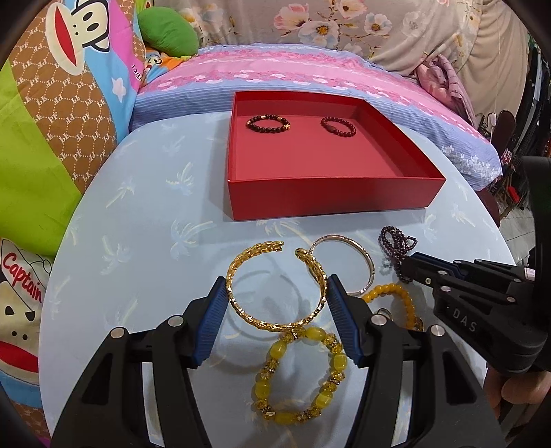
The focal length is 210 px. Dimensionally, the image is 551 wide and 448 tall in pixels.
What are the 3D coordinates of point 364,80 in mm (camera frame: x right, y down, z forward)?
(299, -482, 545)

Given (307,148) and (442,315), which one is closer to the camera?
(442,315)

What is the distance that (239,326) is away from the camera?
0.462ft

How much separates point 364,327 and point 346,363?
8.4cm

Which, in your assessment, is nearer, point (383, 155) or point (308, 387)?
point (308, 387)

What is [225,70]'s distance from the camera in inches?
17.84

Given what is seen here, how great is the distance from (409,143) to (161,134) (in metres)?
0.391

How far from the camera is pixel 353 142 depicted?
305mm

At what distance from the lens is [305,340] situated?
0.450 feet

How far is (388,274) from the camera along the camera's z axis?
0.171m

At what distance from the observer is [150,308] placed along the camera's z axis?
5.51 inches

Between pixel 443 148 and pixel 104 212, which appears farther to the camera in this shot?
pixel 443 148

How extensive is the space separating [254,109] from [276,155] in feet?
0.439

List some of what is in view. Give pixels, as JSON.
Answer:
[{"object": "open gold cuff bangle", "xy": [275, 282]}]

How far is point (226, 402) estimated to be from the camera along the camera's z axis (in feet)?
0.341

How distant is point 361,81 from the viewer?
0.518 metres

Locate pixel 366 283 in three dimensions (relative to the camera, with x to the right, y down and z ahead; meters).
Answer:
(0.079, 0.052, 0.166)

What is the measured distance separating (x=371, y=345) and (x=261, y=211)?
5.82 inches
